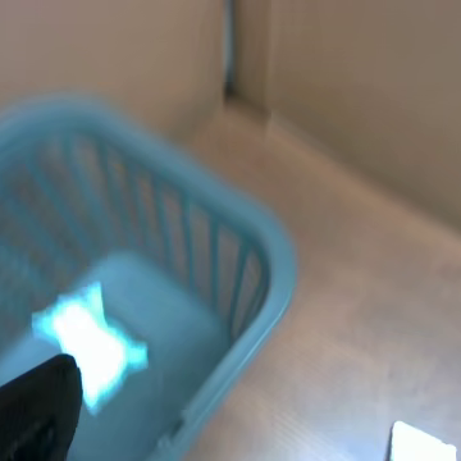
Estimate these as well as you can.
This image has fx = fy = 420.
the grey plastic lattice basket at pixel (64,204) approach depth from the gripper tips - 0.346 m
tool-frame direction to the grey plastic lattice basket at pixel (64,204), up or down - down
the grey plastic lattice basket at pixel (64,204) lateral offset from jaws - left 0.226 m
